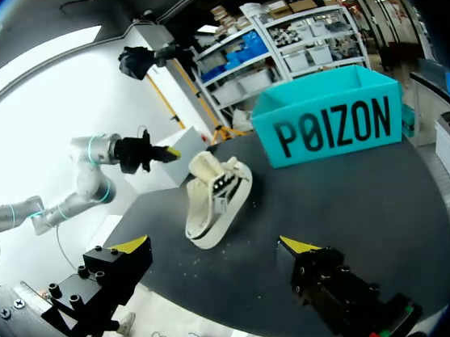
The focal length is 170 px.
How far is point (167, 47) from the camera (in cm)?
162.1
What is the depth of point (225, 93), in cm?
223.6
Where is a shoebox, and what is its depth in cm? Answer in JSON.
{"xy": [331, 122], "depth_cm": 29.7}
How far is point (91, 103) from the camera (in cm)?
137.5
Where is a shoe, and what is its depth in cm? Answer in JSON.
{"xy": [214, 195], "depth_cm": 36.7}
